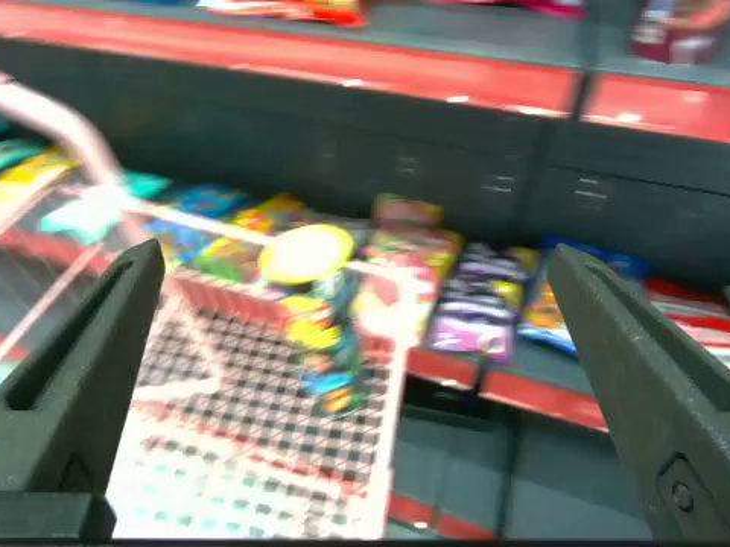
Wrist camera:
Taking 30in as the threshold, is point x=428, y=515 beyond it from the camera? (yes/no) yes
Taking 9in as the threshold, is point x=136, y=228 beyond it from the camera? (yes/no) yes
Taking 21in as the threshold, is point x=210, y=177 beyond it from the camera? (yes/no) yes
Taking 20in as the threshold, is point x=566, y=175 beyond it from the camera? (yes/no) yes
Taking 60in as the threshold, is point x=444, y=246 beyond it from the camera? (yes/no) no
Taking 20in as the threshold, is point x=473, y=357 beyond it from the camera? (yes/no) yes
